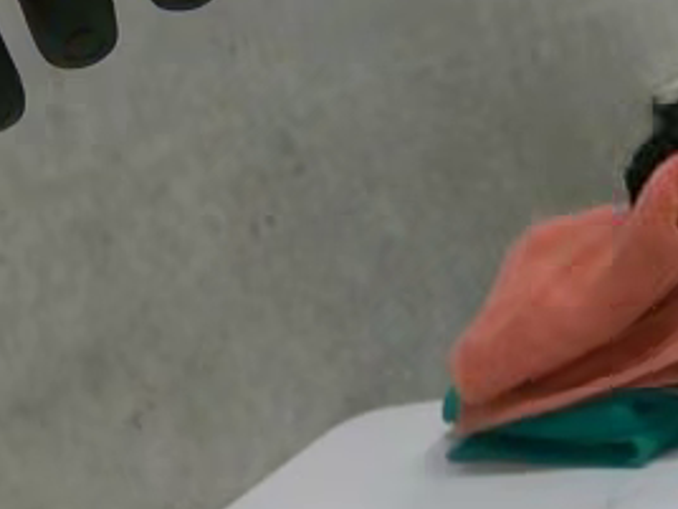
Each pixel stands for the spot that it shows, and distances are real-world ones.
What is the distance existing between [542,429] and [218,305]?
357 millimetres

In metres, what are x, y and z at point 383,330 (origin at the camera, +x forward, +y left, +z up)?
(1.061, -0.048, -0.082)

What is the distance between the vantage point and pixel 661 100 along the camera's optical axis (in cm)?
171.2

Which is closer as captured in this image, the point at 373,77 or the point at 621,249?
the point at 621,249

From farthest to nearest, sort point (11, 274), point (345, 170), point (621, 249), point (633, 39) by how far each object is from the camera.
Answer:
1. point (633, 39)
2. point (345, 170)
3. point (11, 274)
4. point (621, 249)

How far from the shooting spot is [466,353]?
0.654 m

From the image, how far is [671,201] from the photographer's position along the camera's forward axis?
56.9 centimetres

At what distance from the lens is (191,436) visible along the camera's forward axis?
0.843 m

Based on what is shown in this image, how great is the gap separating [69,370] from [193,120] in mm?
271

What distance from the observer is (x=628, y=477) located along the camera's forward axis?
23.20 inches

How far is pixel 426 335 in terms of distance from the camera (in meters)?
1.116

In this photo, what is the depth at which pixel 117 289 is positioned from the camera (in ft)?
2.694

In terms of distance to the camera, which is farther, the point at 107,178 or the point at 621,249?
the point at 107,178

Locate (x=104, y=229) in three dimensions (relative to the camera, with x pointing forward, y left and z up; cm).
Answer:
(82.4, 19.0, 1.9)

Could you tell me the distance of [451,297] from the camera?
116.8cm

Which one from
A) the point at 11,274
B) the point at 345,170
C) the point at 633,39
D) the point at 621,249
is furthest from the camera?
the point at 633,39

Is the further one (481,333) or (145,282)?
(145,282)

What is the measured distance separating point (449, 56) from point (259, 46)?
1.107 ft

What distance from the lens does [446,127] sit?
122.9 centimetres

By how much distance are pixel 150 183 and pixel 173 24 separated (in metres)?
0.159

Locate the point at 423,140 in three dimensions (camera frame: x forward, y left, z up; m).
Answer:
(1.187, -0.100, 0.132)

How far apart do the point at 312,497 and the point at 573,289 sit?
0.299m

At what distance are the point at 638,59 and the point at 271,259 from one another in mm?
1004
